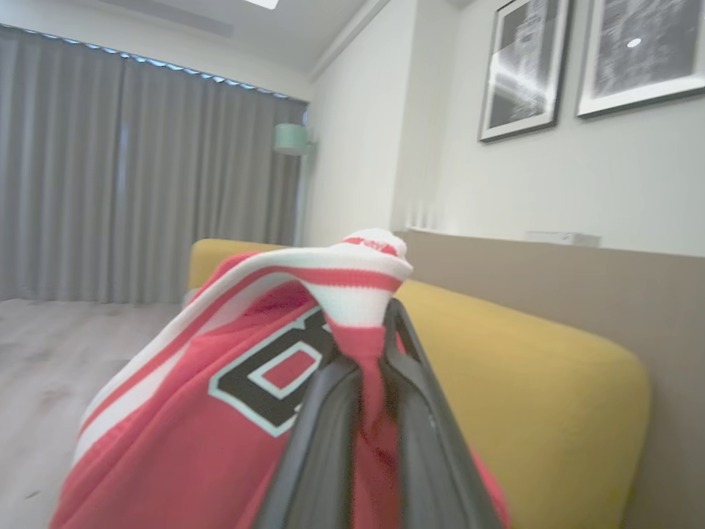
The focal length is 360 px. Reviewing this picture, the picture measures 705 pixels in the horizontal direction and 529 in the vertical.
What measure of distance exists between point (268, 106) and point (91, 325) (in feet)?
7.942

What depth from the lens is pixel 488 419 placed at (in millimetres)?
790

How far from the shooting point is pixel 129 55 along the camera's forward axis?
3.020 metres

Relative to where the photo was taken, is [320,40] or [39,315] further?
[320,40]

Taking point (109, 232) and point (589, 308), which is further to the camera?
point (109, 232)

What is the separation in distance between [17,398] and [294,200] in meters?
2.695

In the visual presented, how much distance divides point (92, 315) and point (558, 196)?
3134 millimetres

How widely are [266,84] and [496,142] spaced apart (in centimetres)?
264.0

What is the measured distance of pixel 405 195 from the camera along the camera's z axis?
1915mm

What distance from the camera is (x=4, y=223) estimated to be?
9.312 feet

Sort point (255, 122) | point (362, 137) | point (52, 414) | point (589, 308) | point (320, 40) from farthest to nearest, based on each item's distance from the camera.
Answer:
point (255, 122)
point (320, 40)
point (362, 137)
point (52, 414)
point (589, 308)

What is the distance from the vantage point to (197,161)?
3342 millimetres

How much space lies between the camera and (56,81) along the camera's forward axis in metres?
2.873

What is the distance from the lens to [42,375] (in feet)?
5.621

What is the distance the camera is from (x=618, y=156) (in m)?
1.056

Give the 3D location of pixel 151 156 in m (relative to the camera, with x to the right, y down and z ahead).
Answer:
(-1.732, -0.931, 3.192)

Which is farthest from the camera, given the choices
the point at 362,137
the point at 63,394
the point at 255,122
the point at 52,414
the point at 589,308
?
the point at 255,122

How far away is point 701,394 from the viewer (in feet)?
2.188

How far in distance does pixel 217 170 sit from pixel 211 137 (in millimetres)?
288

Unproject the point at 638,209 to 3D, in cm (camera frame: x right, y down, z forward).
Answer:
(83.5, -16.4, 98.9)

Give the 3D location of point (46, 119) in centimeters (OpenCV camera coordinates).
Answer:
(-240.4, -114.4, 288.0)

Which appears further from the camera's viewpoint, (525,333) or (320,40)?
(320,40)

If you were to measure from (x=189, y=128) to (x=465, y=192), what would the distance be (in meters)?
2.679
